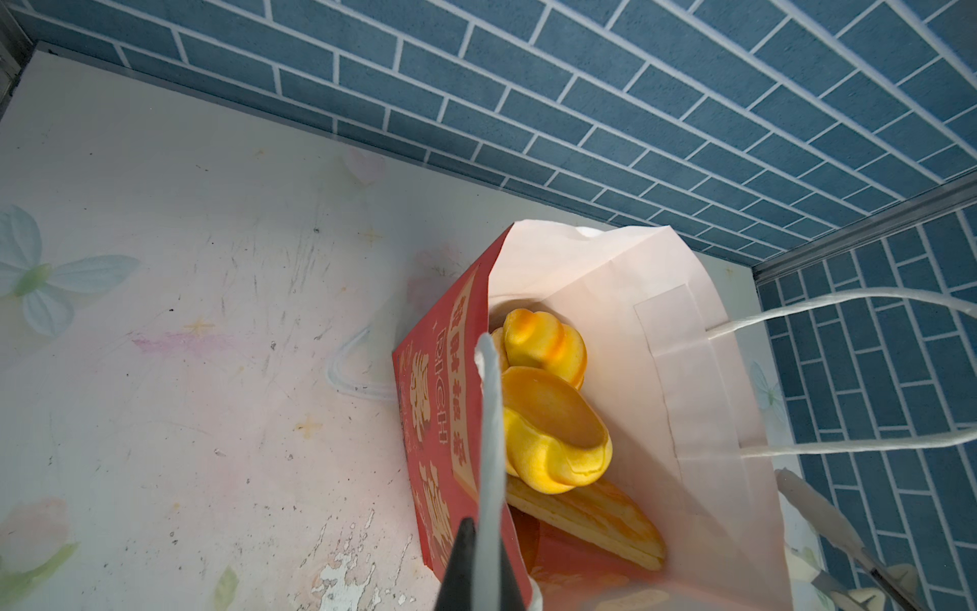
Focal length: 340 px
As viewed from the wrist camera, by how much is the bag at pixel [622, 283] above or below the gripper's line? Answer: Up: 1.4 centimeters.
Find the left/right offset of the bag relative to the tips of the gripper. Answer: Right: 9.8 centimeters.
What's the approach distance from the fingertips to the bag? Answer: 15.1 centimeters.
